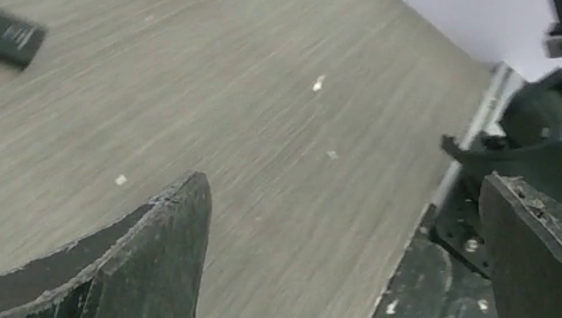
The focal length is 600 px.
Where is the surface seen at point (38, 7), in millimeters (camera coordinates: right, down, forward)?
(-181, -115, 472)

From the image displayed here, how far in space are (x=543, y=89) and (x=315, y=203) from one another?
21.4 centimetres

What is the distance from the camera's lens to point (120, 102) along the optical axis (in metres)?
0.45

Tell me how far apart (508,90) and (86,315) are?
76.5cm

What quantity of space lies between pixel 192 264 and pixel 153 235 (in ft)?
0.10

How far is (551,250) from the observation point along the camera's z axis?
95 millimetres

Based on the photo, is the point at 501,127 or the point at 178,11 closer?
the point at 501,127

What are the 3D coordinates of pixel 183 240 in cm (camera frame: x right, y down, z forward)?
(-2.0, 1.7, 13.0)

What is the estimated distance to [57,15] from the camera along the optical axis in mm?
475

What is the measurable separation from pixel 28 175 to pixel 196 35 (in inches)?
8.25

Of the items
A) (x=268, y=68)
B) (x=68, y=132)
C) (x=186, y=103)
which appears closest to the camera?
(x=68, y=132)

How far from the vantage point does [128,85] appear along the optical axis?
465mm

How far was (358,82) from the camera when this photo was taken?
61.5 centimetres

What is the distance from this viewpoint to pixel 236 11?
0.59 meters

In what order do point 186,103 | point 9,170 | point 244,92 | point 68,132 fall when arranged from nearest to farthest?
point 9,170 < point 68,132 < point 186,103 < point 244,92

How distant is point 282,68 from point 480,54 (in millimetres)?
365

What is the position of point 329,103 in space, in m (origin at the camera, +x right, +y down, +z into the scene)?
(0.047, -0.053, 0.570)

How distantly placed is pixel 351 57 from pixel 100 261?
1.859 feet

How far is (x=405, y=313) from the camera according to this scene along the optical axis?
450 millimetres

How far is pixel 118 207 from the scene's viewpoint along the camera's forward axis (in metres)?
0.40

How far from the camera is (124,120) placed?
44.3 cm

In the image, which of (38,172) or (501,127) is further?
(501,127)

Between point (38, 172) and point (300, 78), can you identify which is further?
point (300, 78)
